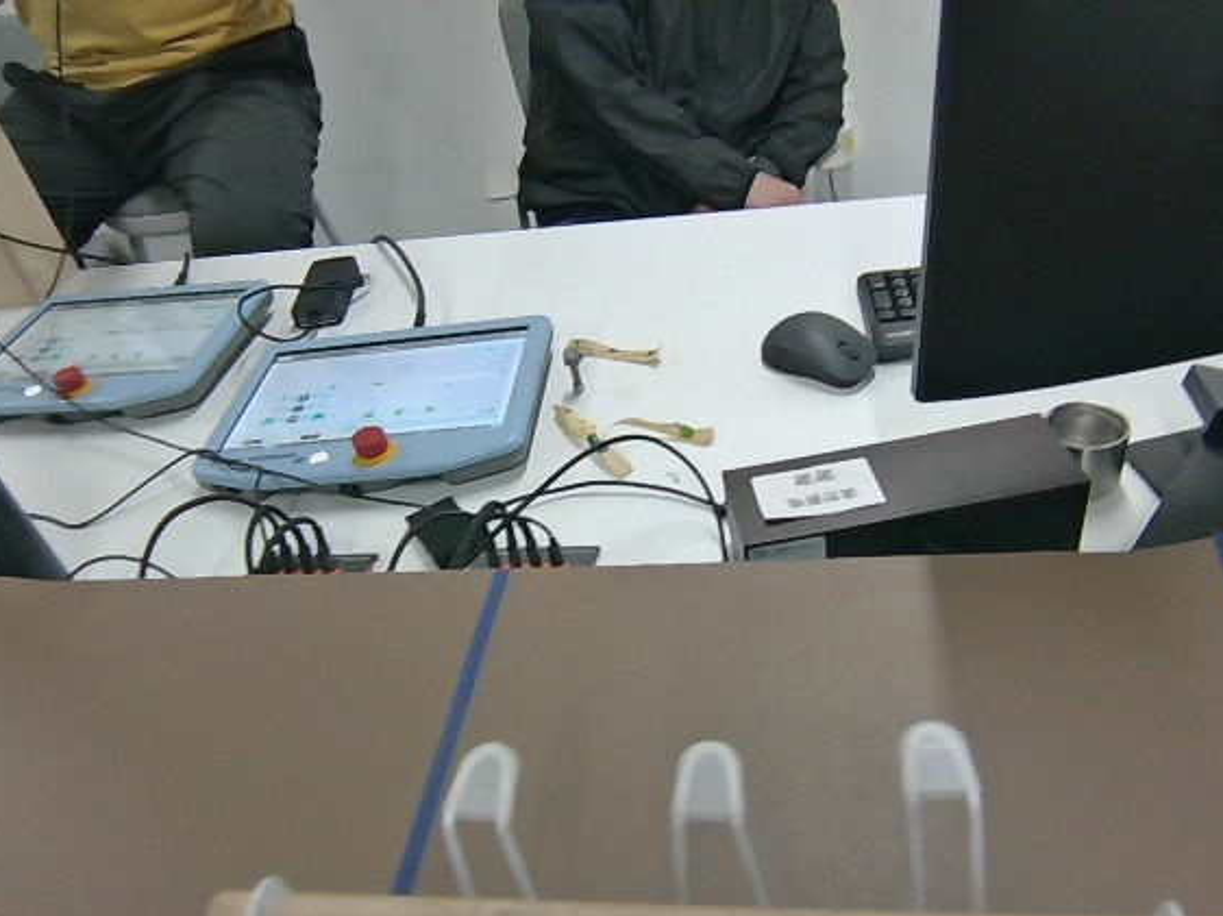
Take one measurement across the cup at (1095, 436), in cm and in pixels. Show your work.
True span ≈ 6.2 cm
Edge pixels: (1076, 402), (1120, 480)
Span in the image = √((1120 - 1076)² + (480 - 402)²) = 90 px
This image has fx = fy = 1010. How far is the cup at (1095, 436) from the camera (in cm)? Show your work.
Distance = focal length × true span / span in the image = 1010 × 6.2 / 90 = 69.6 cm
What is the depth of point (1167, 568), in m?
0.525
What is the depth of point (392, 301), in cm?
111.1
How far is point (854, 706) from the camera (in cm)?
49.0
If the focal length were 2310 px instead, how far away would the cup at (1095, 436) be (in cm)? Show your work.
Distance = focal length × true span / span in the image = 2310 × 6.2 / 90 = 159.1 cm
